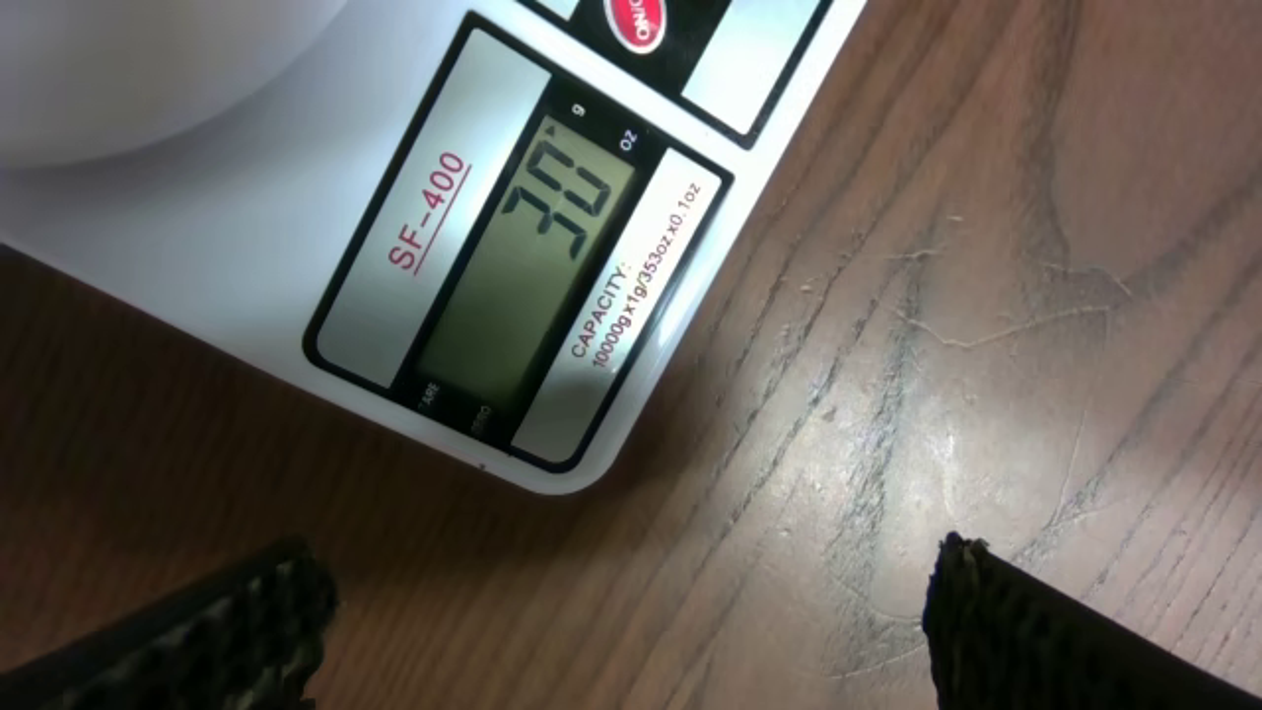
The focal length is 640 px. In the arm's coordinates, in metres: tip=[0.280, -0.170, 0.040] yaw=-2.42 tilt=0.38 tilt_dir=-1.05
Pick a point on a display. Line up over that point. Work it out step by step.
Display: pixel (545, 229)
Where the gripper would land: (613, 485)
Gap right in the image ≈ -0.014 m
Gap up in the image ≈ 0.055 m
Image right, in the arm's axes = (cos(yaw), sin(yaw)) = (cos(-2.42), sin(-2.42)) = (-0.751, -0.661)
Image up, in the arm's axes = (-sin(yaw), cos(yaw)) = (0.661, -0.751)
Move = gap right · image right + gap up · image up = -0.014 · (-0.751, -0.661) + 0.055 · (0.661, -0.751) = (0.047, -0.032) m
Goal = tip + move = (0.280, -0.170) + (0.047, -0.032) = (0.327, -0.202) m
Distance to move = √(0.047² + (-0.032)²) = 0.057 m
Lined up to begin with (within 0.02 m)? 0.057 ≥ 0.02, so no
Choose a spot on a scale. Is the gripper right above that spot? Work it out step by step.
Scale: pixel (436, 233)
Where the gripper would land: (613, 485)
Gap right in the image ≈ -0.033 m
Gap up in the image ≈ 0.053 m
Image right, in the arm's axes = (cos(yaw), sin(yaw)) = (cos(-2.42), sin(-2.42)) = (-0.751, -0.661)
Image up, in the arm's axes = (-sin(yaw), cos(yaw)) = (0.661, -0.751)
Move = gap right · image right + gap up · image up = -0.033 · (-0.751, -0.661) + 0.053 · (0.661, -0.751) = (0.060, -0.018) m
Goal = tip + move = (0.280, -0.170) + (0.060, -0.018) = (0.340, -0.188) m
Distance to move = √(0.060² + (-0.018)²) = 0.063 m
Lined up (within 0.02 m)? 0.063 ≥ 0.02, so no
